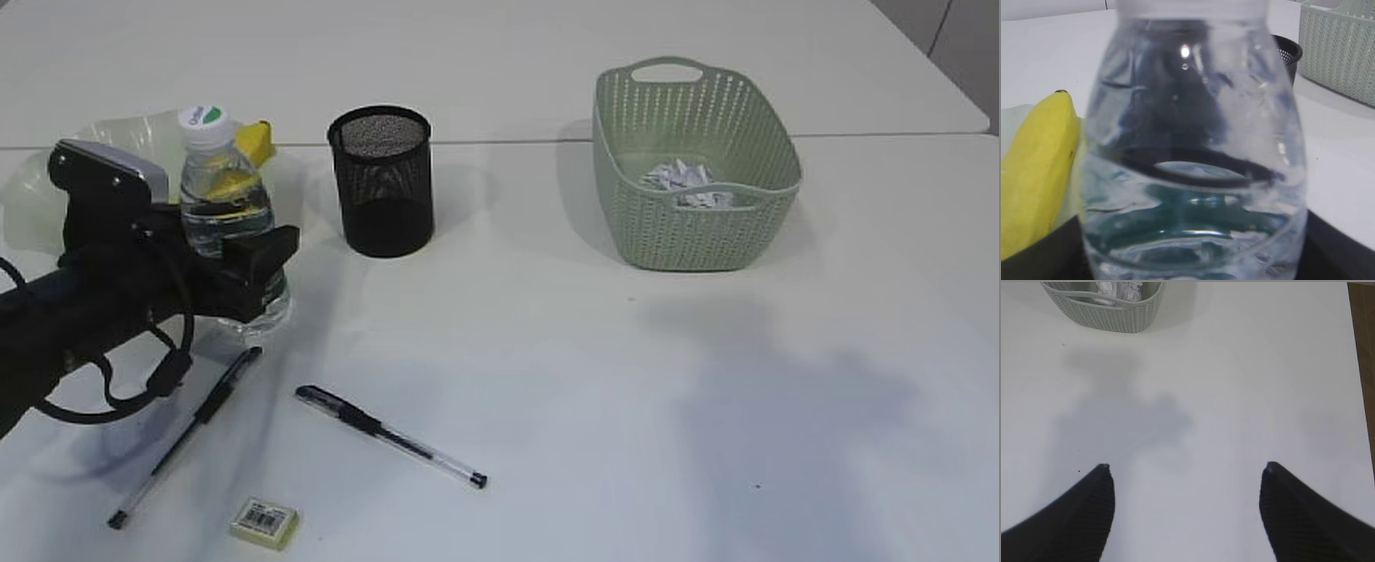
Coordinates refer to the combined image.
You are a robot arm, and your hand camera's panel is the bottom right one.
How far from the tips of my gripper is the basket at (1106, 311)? approx. 29.6 centimetres
